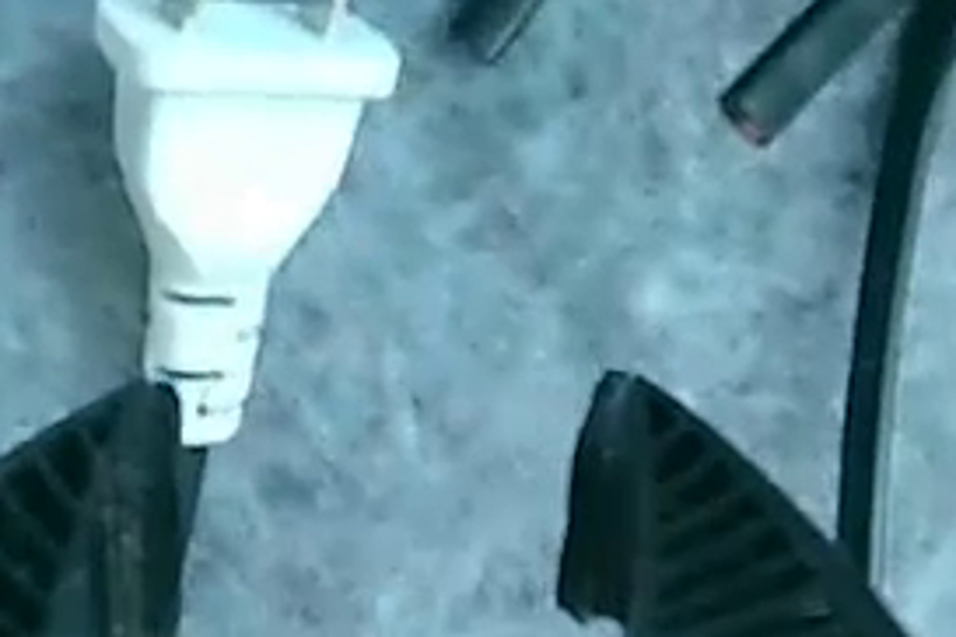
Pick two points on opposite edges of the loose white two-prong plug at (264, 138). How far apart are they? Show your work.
True size: about 2.0 cm
Endpoints: (119, 157), (358, 126)
Size in pixels = sqrt((358 - 119)^2 + (157 - 126)^2) = 241 px
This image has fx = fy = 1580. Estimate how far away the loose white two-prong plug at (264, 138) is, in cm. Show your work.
Distance from the camera = focal length * true size / size in pixels = 1580 * 2.0 / 241 = 13.1 cm
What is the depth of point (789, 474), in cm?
15.0
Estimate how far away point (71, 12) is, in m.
0.136
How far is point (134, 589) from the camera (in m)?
0.116
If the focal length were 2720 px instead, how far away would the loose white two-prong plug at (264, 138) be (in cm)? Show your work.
Distance from the camera = focal length * true size / size in pixels = 2720 * 2.0 / 241 = 22.6 cm
